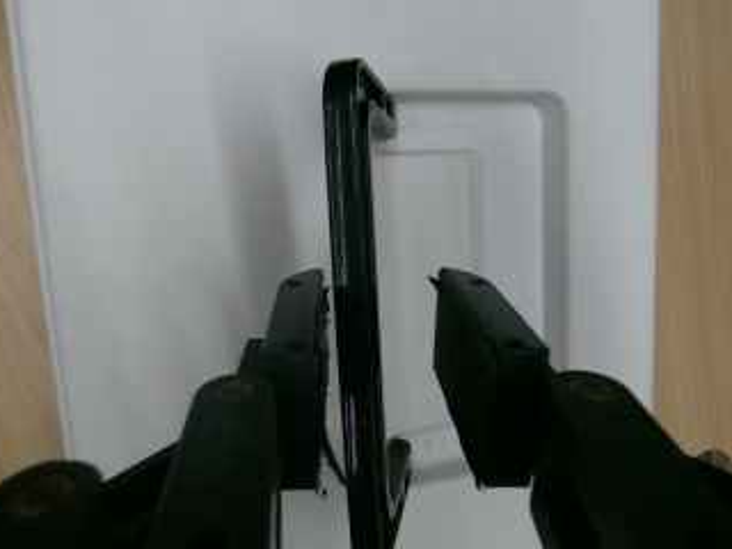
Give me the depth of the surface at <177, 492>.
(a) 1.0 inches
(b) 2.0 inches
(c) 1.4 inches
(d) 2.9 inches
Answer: (b)
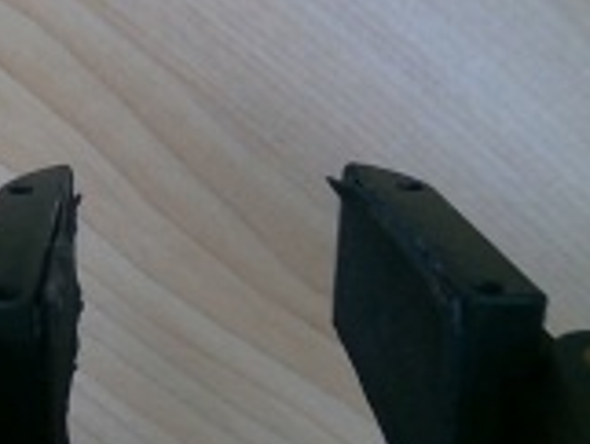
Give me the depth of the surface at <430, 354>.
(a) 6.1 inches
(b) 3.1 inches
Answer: (b)
